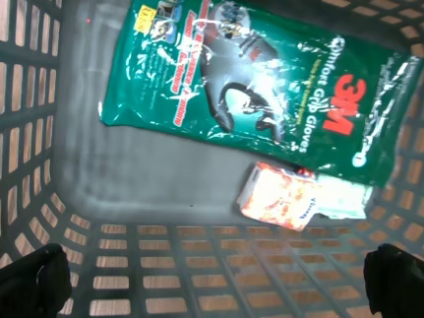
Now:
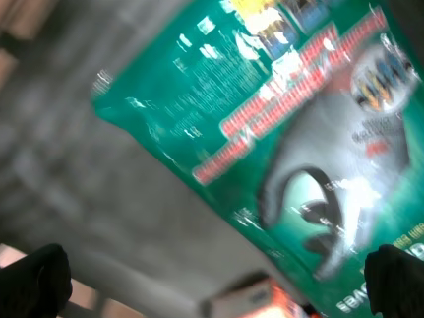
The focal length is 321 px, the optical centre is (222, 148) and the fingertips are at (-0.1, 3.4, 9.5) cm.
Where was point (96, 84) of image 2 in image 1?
[99, 108]
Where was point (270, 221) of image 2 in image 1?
[229, 126]
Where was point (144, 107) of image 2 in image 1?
[128, 103]
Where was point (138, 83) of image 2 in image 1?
[117, 94]
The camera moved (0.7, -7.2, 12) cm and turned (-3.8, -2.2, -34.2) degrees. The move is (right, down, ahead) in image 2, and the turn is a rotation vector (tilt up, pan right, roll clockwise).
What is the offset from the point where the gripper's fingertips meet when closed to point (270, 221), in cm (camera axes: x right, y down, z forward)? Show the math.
In image 1: (229, 126)
Lens distortion: small
Without the rotation = (229, 126) rotated by (3.8, 2.2, 34.2) degrees = (258, 117)
Shift in y = 117 - 221 = -104 px
Pixels from centre = 117 - 148 = -31 px
Depth = (focal length × move down - pixels from centre × move ahead) / shift = (321 × (-7.2) - (-31) × 12) / (-104) = (-2311.2 - (-372)) / (-104) = -1939.2 / (-104) = 18.6 cm
Right of the camera = (x - centre x) × depth / focal length = (270 - 222) × 18.6 / 321 = 2.8 cm
Down from the camera = (y - centre y) × depth / focal length = (221 - 148) × 18.6 / 321 = 4.2 cm
From the fingertips = (right, down, depth) - fingertips = (2.8, 4.2, 18.6) - (-0.1, 3.4, 9.5) = (2.9, 0.8, 9.1) cm
Would closing now pinch that exact spot? no
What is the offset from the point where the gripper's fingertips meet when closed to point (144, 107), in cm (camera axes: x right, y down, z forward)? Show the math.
In image 1: (128, 103)
Lens distortion: small
Without the rotation = (128, 103) rotated by (3.8, 2.2, 34.2) degrees = (187, 41)
Shift in y = 41 - 107 = -66 px
Pixels from centre = 41 - 148 = -107 px
Depth = (focal length × move down - pixels from centre × move ahead) / shift = (321 × (-7.2) - (-107) × 12) / (-66) = (-2311.2 - (-1284)) / (-66) = -1027.2 / (-66) = 15.6 cm
Right of the camera = (x - centre x) × depth / focal length = (144 - 222) × 15.6 / 321 = -3.8 cm
Down from the camera = (y - centre y) × depth / focal length = (107 - 148) × 15.6 / 321 = -2.0 cm
From the fingertips = (right, down, depth) - fingertips = (-3.8, -2.0, 15.6) - (-0.1, 3.4, 9.5) = (-3.7, -5.4, 6.1) cm
Would closing now pinch that exact spot? no
